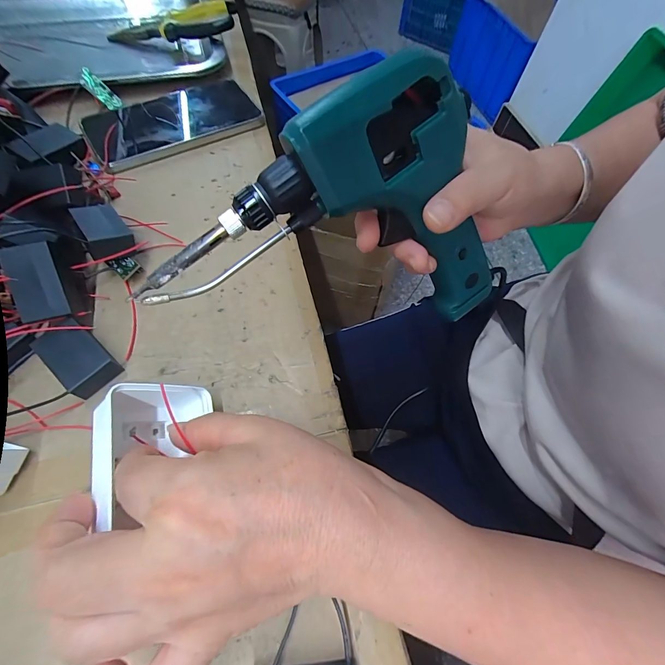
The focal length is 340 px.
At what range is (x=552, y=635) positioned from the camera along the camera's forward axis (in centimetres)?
13.7

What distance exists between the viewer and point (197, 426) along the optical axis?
0.548 feet

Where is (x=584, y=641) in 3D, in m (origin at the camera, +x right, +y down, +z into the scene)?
(0.101, 0.124, 0.136)

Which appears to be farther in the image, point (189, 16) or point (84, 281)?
point (189, 16)

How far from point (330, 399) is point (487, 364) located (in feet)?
0.592

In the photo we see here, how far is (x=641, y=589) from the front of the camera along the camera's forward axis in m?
0.155

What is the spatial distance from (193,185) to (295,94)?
3.738ft

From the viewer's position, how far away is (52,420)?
0.208m

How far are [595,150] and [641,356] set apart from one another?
0.191 meters

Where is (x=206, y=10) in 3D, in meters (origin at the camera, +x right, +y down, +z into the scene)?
(-0.153, -0.391, 0.414)

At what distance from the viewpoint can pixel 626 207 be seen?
200mm

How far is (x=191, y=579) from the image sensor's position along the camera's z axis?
0.114 metres

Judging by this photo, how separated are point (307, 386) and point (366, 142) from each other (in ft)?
0.481

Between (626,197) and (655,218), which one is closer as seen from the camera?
(655,218)

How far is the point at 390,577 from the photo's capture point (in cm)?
13.3

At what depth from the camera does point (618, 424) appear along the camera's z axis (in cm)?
18.4

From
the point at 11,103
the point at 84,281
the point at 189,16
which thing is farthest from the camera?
the point at 189,16

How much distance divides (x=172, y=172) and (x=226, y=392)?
0.731 feet

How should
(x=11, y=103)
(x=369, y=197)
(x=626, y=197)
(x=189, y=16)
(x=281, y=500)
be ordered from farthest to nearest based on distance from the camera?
(x=189, y=16) > (x=11, y=103) > (x=626, y=197) > (x=369, y=197) > (x=281, y=500)

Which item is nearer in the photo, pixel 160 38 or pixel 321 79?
pixel 160 38

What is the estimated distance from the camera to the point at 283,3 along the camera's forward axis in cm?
121.2

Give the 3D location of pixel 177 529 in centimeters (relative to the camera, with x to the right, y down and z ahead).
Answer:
(-5.1, 6.5, 11.2)

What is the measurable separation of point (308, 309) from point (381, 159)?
0.389 ft
